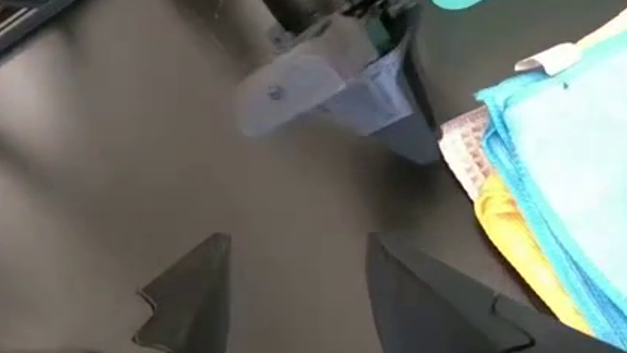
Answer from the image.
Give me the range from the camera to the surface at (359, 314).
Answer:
292 millimetres
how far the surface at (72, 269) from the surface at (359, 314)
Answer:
231 millimetres
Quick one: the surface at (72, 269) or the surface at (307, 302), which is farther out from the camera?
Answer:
The surface at (72, 269)
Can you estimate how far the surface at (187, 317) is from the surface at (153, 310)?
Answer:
5 millimetres
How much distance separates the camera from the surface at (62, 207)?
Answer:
395 millimetres
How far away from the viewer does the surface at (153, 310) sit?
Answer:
65 millimetres
